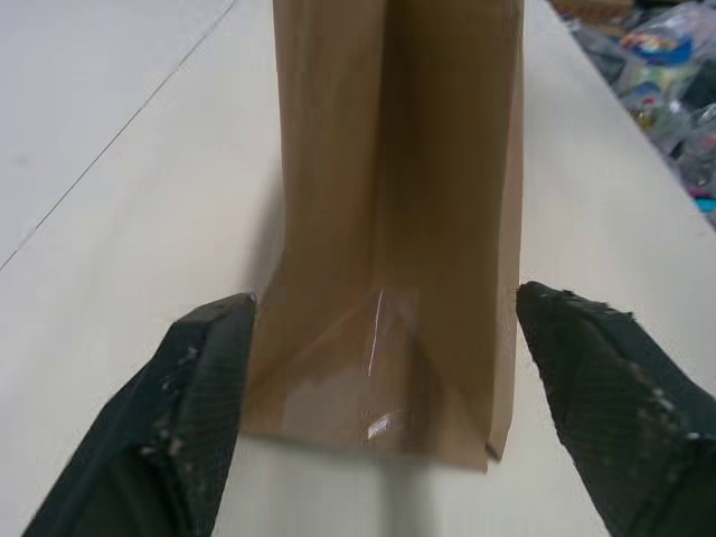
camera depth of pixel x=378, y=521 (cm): 14.6
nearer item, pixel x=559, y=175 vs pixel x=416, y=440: pixel x=416, y=440
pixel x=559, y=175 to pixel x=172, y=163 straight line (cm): 25.2
